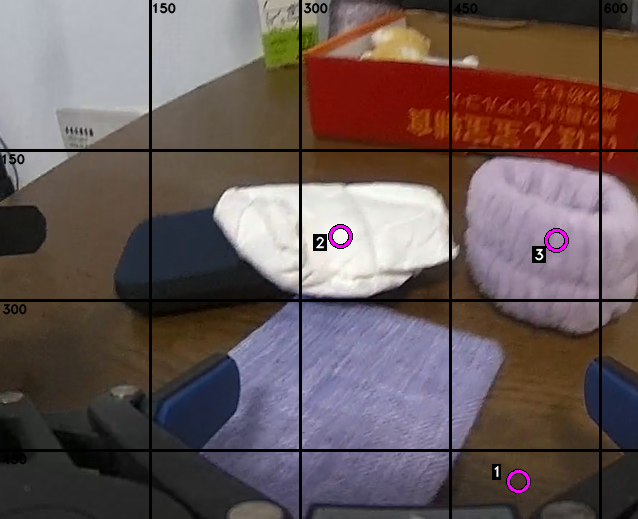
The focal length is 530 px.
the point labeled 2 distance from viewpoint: 239 mm
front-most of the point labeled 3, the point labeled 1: The point labeled 1
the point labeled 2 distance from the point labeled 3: 94 mm
